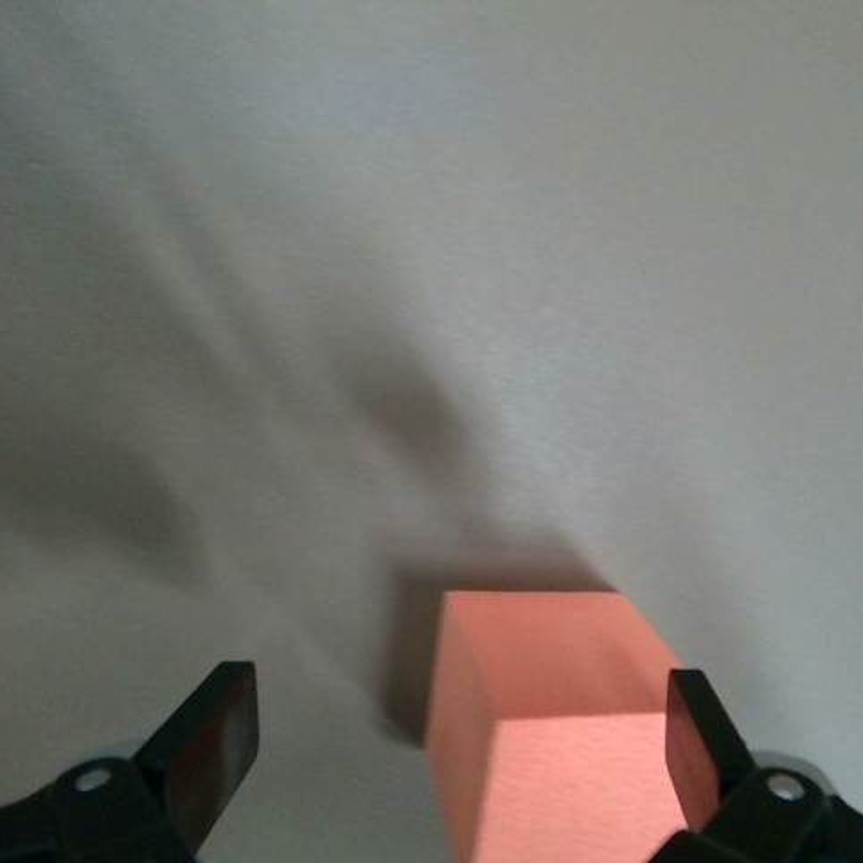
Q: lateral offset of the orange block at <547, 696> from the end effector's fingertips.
Right: 2.0 cm.
